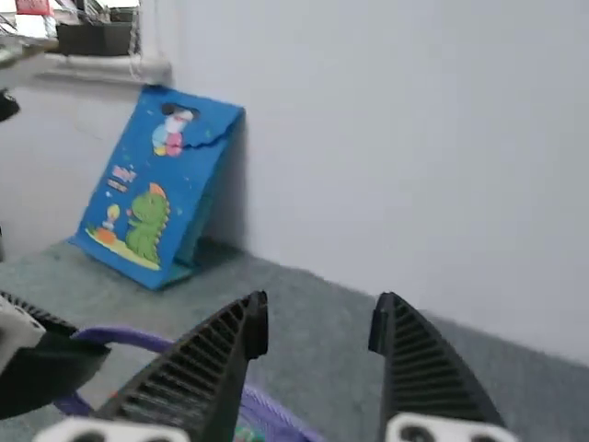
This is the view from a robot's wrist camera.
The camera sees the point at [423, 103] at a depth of 0.424 m.
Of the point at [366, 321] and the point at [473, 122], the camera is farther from the point at [366, 321].
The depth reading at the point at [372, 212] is 0.491 m.
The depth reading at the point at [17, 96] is 0.824 m.
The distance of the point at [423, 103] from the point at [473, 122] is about 0.052 m.
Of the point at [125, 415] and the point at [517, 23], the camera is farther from the point at [517, 23].
